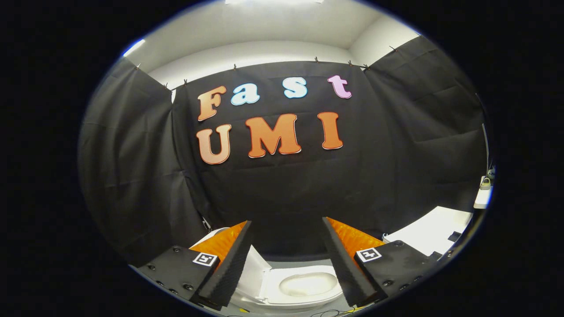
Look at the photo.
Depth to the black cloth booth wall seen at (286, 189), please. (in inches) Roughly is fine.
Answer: 42 inches.
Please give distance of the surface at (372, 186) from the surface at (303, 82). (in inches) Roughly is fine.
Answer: 48 inches.
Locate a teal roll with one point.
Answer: Not in the image.
